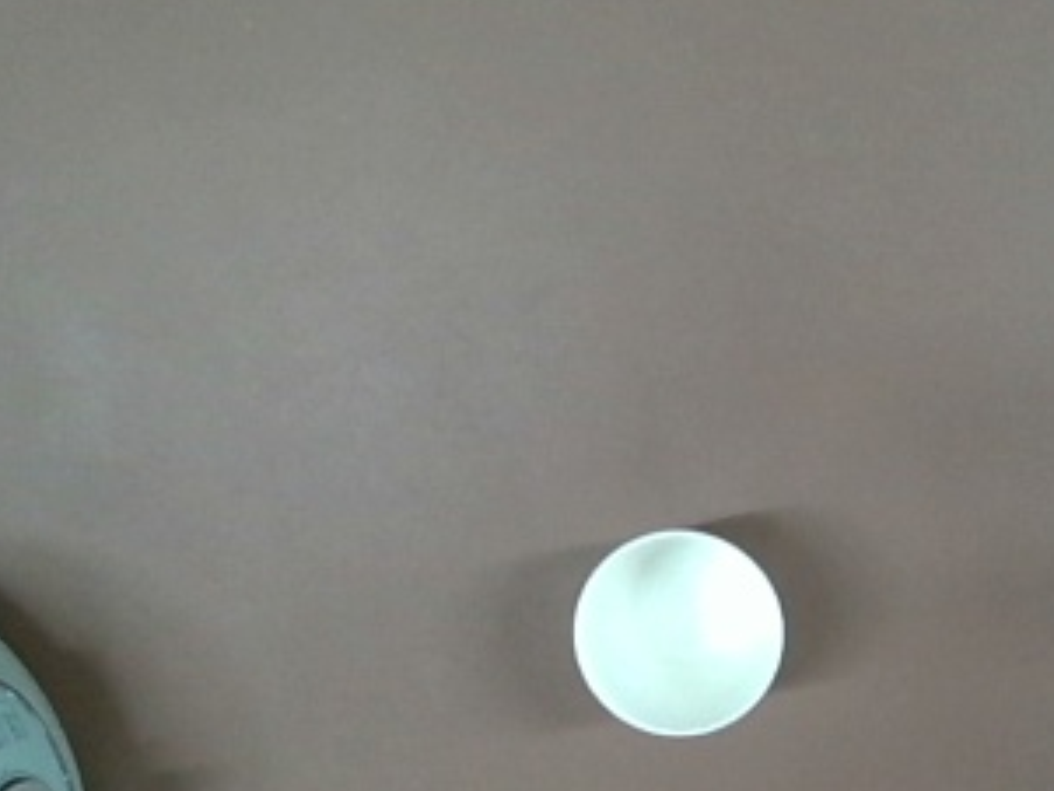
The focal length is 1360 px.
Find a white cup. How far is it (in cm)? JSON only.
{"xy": [677, 635], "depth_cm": 50.0}
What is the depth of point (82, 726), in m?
0.592
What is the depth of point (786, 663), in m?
0.585
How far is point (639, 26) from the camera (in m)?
0.546
